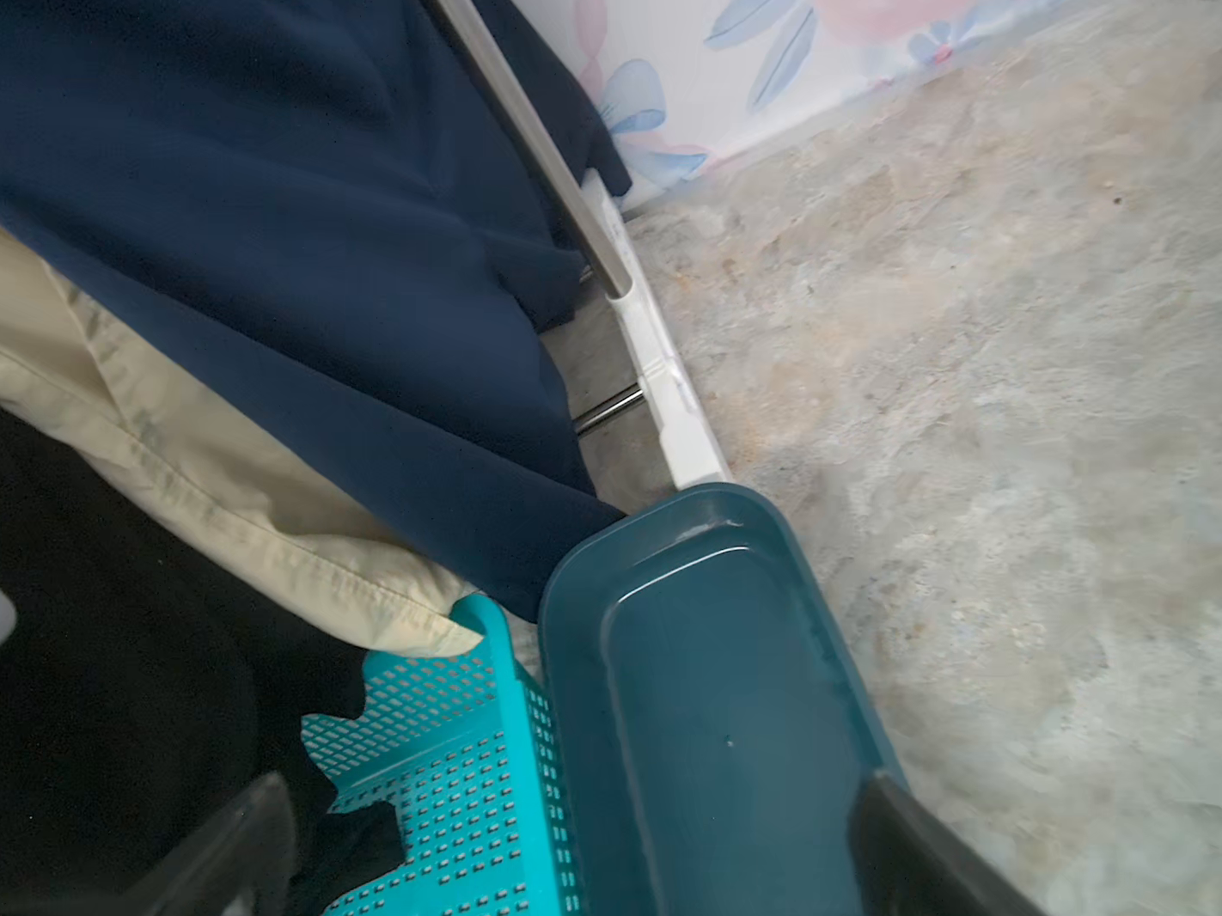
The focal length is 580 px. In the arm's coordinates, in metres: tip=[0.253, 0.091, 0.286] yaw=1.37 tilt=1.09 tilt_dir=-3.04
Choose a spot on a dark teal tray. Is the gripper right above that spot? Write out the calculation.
Dark teal tray: at (705, 679)
Where the gripper would land: (850, 843)
Offset right in the picture ≈ -0.067 m
Offset up in the picture ≈ 0.082 m
Picture right, in the arm's axes = (cos(yaw), sin(yaw)) = (cos(1.37), sin(1.37)) = (0.199, 0.980)
Picture up, in the arm's axes = (-sin(yaw), cos(yaw)) = (-0.980, 0.199)
Move = offset right * picture right + offset up * picture up = -0.067 * (0.199, 0.980) + 0.082 * (-0.980, 0.199) = (-0.094, -0.049) m
Goal = tip + move = (0.253, 0.091) + (-0.094, -0.049) = (0.159, 0.042) m
Length of the move = sqrt((-0.094)^2 + (-0.049)^2) = 0.106 m
Lined up (within 0.02 m)? 0.106 >= 0.02, so no
